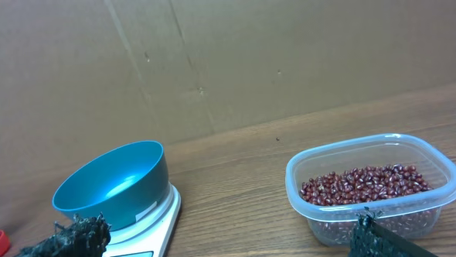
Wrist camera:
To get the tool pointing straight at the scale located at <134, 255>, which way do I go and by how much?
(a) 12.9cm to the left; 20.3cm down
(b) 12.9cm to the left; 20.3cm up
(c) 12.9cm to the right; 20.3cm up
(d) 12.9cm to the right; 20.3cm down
(a) 12.9cm to the left; 20.3cm down
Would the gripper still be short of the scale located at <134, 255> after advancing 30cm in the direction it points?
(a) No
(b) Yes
(a) No
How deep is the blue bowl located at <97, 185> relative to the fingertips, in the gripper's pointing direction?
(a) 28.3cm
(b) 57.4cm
(a) 28.3cm
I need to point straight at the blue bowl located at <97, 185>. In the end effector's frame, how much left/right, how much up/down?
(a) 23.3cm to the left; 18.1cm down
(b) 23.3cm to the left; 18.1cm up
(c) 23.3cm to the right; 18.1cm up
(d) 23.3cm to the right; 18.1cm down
(a) 23.3cm to the left; 18.1cm down
